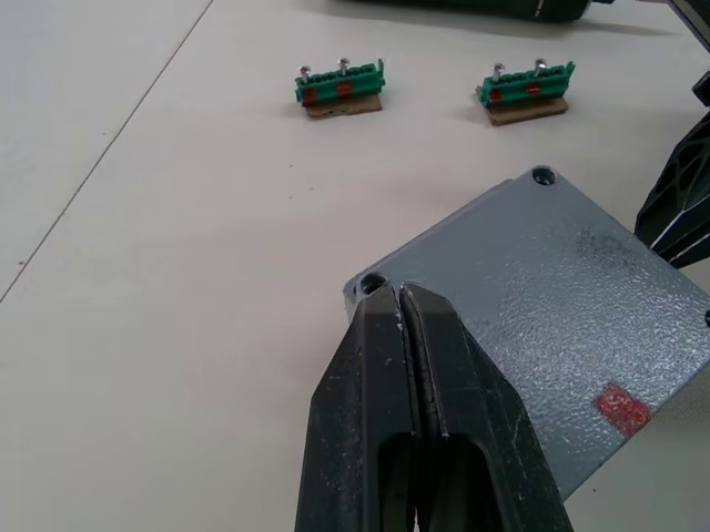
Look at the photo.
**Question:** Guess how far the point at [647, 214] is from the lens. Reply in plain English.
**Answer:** Around 14.1cm.

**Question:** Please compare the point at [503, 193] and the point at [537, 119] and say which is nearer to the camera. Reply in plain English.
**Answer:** Looks like the point at [503, 193].

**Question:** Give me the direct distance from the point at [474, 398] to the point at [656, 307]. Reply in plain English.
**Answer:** I get 8.2cm.

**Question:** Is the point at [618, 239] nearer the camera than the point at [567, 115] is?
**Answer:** yes

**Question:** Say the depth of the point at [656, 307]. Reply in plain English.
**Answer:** It's roughly 11.4cm from the lens.

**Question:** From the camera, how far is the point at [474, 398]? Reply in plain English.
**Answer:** Depth: 6.1cm.

